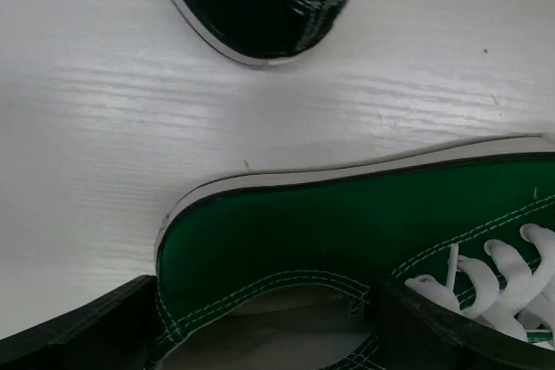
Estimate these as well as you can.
In pixel coordinates with the origin at the top-left and y increasing downward, which has the smaller y value: the black shoe at 256,28 or the green shoe at 270,258? Answer in JSON.
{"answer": "the black shoe"}

Ranked by vertical place in the image, with rank 1 nearest the top edge, which of the black shoe at 256,28 or the green shoe at 270,258 has the lower-numbered rank? Answer in JSON.
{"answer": "the black shoe"}

